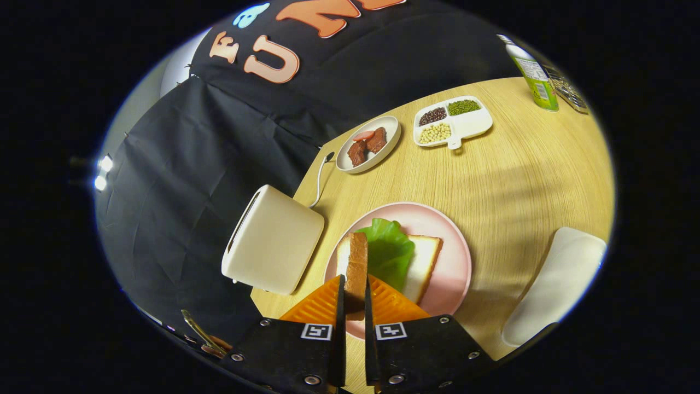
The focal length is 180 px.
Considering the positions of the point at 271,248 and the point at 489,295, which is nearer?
the point at 489,295

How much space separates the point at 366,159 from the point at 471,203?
285 mm

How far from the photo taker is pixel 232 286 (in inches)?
28.09

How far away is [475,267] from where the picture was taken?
14.2 centimetres

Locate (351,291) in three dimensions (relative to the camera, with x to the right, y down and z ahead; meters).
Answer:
(-0.003, 0.072, 0.114)

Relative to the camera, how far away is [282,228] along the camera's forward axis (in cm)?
30.8

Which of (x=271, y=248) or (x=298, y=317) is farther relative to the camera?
(x=271, y=248)

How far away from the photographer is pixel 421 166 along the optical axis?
28.4 cm

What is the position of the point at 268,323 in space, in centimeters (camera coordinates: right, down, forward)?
(-4.2, 6.7, 6.1)

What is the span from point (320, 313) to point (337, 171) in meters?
0.47

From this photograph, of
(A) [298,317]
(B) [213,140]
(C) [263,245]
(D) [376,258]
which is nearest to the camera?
(A) [298,317]

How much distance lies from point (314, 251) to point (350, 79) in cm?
70.1

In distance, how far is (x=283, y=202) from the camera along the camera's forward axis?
1.039 feet

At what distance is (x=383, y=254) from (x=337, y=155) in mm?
393

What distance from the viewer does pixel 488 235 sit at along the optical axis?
150mm

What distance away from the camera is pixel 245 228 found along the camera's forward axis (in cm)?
26.0

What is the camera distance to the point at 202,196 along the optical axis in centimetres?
72.1

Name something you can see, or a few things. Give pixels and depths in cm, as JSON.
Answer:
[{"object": "pink plate", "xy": [454, 263], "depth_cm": 15.3}, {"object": "bread slice", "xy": [356, 263], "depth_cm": 13.4}]
